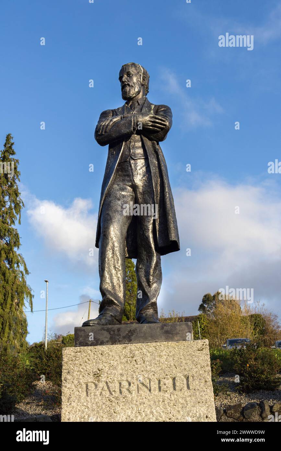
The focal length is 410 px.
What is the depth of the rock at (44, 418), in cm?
853.1
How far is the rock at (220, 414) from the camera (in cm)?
901.6
